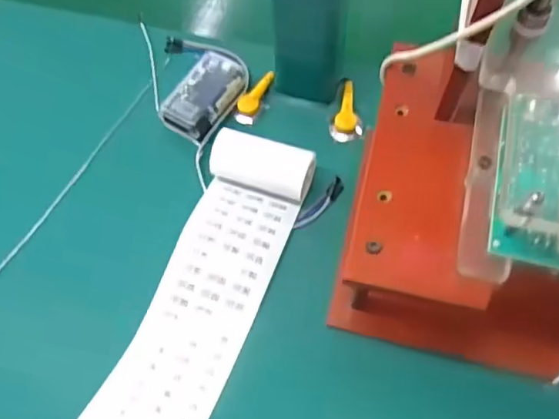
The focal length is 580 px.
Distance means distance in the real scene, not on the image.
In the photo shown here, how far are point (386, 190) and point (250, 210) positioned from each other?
0.122 m

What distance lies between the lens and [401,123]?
318 millimetres

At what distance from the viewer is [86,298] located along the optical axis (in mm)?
444

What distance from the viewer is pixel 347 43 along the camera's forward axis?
435 mm

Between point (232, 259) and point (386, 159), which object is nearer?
point (386, 159)

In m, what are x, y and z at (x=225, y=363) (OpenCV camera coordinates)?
(-0.033, 0.096, 0.358)

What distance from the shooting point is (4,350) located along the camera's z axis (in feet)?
1.289

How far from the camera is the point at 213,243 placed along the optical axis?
383 mm

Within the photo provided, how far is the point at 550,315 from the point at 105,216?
0.324m

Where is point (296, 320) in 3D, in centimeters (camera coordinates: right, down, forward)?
(1.1, 7.0, 36.5)

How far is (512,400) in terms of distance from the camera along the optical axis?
0.343 m

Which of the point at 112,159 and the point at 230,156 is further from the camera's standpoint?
the point at 112,159

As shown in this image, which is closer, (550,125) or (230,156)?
(550,125)

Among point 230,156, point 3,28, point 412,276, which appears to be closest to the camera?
point 412,276

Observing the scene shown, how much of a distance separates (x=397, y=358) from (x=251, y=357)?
9.2 cm

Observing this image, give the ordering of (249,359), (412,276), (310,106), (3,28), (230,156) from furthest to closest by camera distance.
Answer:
(3,28)
(310,106)
(230,156)
(249,359)
(412,276)

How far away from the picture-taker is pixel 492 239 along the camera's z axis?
0.875 ft

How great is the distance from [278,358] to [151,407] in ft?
0.265

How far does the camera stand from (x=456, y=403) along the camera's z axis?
35.0cm

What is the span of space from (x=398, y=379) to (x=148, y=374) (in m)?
0.155

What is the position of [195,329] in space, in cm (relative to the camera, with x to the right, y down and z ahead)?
(-5.4, 7.6, 36.6)

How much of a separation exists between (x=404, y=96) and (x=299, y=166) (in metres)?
0.091

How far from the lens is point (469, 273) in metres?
0.269
